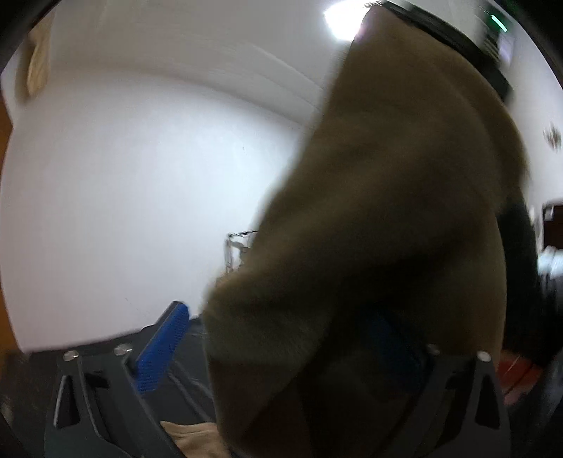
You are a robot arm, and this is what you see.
If you measured from the camera, how much farther would point (238, 131) be than point (117, 298)? Approx. 0.9 m
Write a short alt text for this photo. A blurry, tilted view of a brown draped cloth in front of a pale wall, with black gripper parts at the bottom edge.
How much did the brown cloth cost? Can't tell from the photo.
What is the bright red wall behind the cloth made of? The wall isn't red; it's whitish, and its material isn't clear.
the depth at the plain white wall at pixel (123, 176)? Approx. 1.4 m
Give me the range from the camera to point (126, 129). Approx. 1.4 m
